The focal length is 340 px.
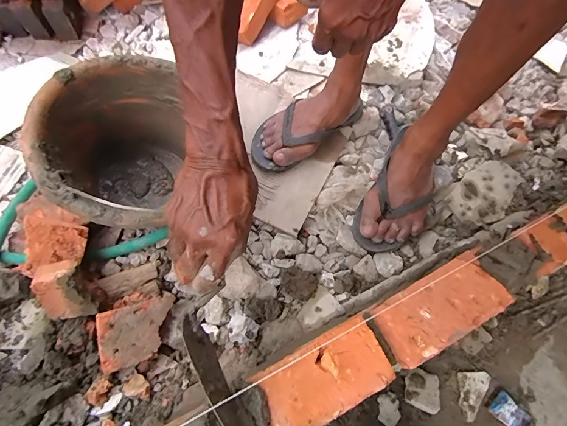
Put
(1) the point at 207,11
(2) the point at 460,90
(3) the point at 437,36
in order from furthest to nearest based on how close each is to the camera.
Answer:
1. (3) the point at 437,36
2. (2) the point at 460,90
3. (1) the point at 207,11

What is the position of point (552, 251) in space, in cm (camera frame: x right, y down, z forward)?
(39.7, 5.6, 50.4)

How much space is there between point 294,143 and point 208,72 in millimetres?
333

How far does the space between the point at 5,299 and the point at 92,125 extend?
0.280 m

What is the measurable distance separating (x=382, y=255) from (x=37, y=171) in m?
0.512

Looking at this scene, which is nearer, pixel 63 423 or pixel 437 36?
pixel 63 423

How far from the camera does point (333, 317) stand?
0.518 meters

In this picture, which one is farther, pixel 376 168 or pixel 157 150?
pixel 376 168

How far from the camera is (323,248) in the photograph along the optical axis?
1.983 ft

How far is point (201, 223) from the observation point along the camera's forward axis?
0.301 meters

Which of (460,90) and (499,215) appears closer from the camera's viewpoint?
(460,90)

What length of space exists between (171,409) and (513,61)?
2.026 ft

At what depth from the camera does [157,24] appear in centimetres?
77.6

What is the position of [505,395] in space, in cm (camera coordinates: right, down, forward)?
(58.4, 47.9, 89.6)

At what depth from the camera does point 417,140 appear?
0.550 metres

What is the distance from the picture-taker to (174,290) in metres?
0.549

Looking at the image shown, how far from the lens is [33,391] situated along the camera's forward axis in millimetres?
438

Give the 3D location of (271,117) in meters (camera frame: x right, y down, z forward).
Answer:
(-0.023, -0.183, 0.653)

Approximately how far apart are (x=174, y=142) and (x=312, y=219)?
0.292 m

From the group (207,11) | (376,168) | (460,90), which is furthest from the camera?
(376,168)

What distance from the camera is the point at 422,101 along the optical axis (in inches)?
29.46

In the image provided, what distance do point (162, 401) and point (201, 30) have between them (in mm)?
460

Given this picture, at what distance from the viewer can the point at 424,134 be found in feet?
1.768
